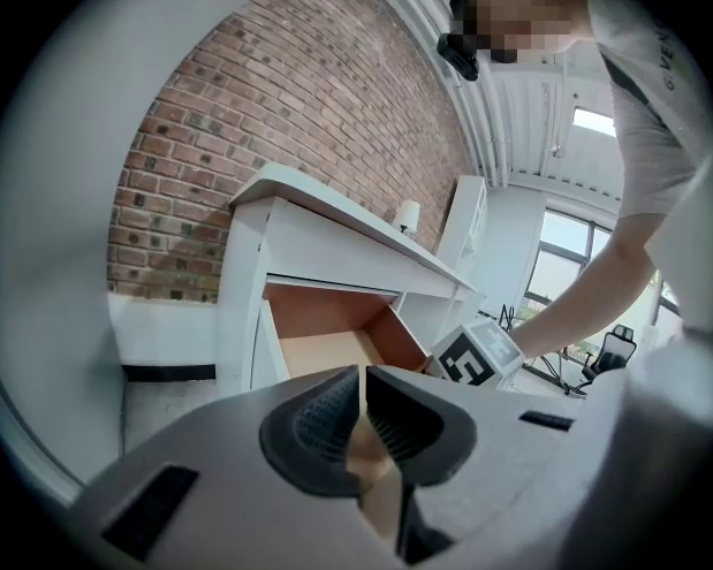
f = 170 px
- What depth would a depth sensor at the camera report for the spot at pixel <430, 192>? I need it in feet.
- about 4.4 ft
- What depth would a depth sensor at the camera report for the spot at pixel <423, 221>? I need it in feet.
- about 4.6 ft
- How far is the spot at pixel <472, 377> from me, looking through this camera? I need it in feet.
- about 0.5 ft
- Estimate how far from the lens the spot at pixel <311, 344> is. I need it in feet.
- about 1.0 ft
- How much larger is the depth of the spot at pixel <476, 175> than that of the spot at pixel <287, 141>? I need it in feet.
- about 5.2 ft
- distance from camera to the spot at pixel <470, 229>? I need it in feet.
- about 4.9 ft
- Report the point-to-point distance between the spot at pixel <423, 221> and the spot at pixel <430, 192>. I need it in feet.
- about 0.9 ft
